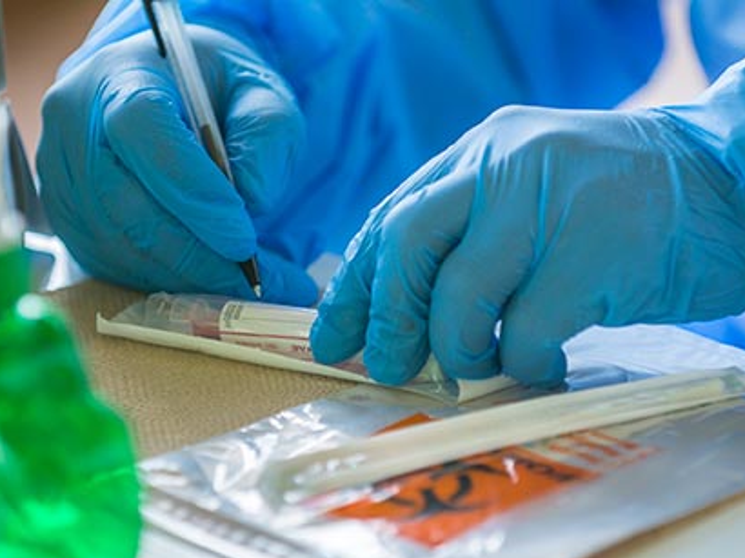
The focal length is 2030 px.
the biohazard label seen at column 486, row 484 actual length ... 9.8 cm
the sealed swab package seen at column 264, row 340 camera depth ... 74.1 cm
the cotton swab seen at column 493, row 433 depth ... 64.3 cm
